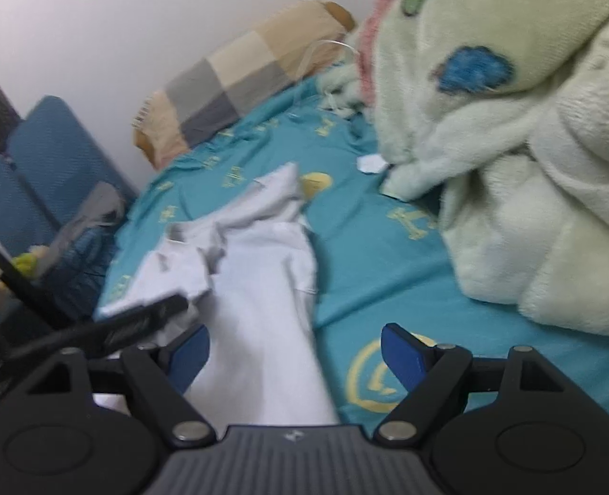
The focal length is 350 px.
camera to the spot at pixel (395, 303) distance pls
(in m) I'd estimate 0.286 m.
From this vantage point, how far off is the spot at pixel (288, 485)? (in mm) Roughly 44 mm from the viewpoint.
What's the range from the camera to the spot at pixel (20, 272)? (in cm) 72.9 cm.
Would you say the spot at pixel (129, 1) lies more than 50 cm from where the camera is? yes
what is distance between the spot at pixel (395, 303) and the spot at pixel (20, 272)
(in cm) 96.1 cm or so.
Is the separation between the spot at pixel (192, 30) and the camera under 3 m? yes
